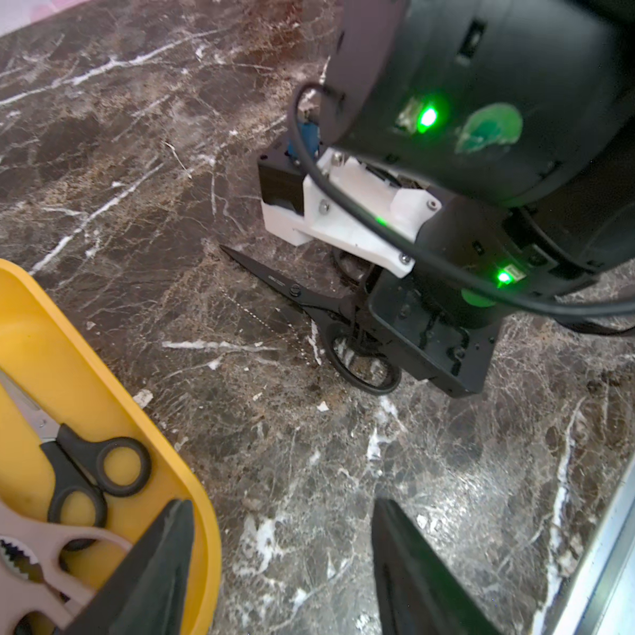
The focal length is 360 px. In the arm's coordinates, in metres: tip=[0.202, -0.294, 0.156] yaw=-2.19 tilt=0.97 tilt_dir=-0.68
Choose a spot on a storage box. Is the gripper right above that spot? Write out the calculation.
Storage box: at (21, 276)
Spot straight below the gripper: (262, 518)
Offset right in the image ≈ -0.148 m
Offset up in the image ≈ 0.118 m
Image right, in the arm's axes = (cos(yaw), sin(yaw)) = (cos(-2.19), sin(-2.19)) = (-0.580, -0.814)
Image up, in the arm's axes = (-sin(yaw), cos(yaw)) = (0.814, -0.580)
Move = offset right × image right + offset up × image up = -0.148 × (-0.580, -0.814) + 0.118 × (0.814, -0.580) = (0.182, 0.052) m
Goal = tip + move = (0.202, -0.294) + (0.182, 0.052) = (0.384, -0.242) m
Length of the move = √(0.182² + 0.052²) = 0.189 m
Lined up (within 0.02 m)? 0.189 ≥ 0.02, so no
